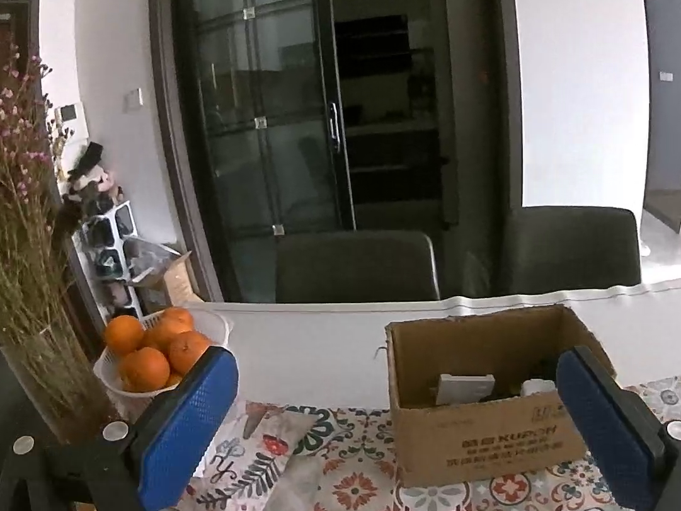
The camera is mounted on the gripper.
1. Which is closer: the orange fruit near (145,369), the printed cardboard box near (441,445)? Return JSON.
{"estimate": "printed cardboard box"}
